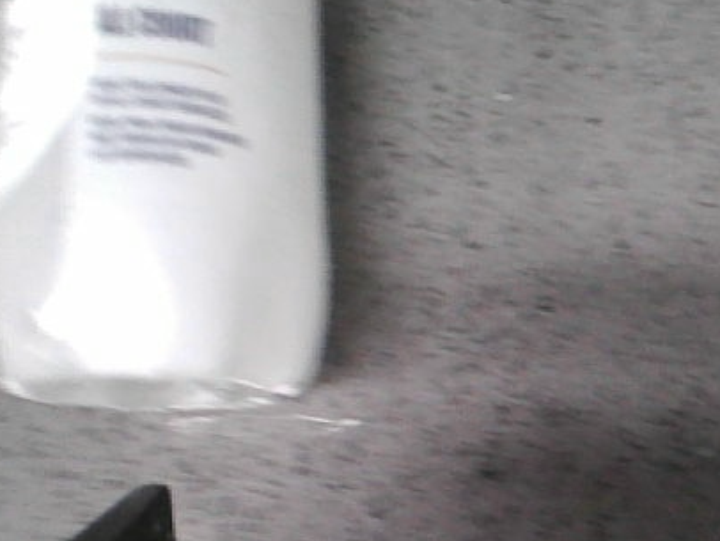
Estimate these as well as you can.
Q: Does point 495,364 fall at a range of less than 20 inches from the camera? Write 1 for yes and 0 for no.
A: 1
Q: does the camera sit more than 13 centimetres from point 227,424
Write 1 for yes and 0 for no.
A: 1
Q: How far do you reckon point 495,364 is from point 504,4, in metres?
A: Best guess: 0.105 metres.
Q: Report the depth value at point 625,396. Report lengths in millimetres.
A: 218 millimetres or so.
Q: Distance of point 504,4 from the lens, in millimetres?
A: Point 504,4 sits about 253 millimetres away.
